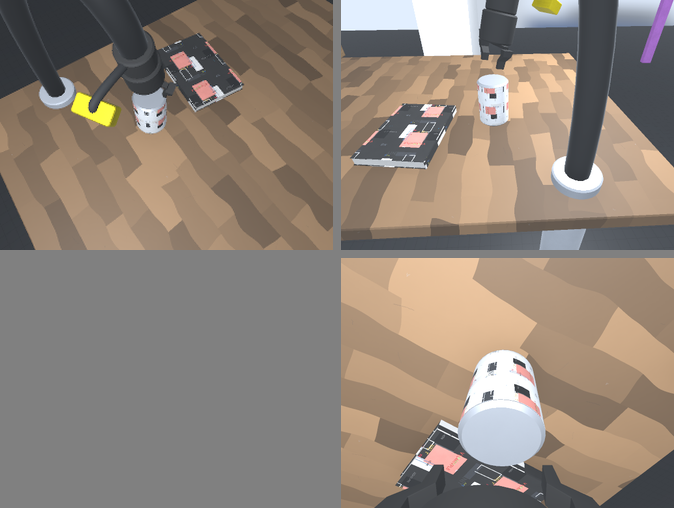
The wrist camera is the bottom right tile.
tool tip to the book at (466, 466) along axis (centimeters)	16
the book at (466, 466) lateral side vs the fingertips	left
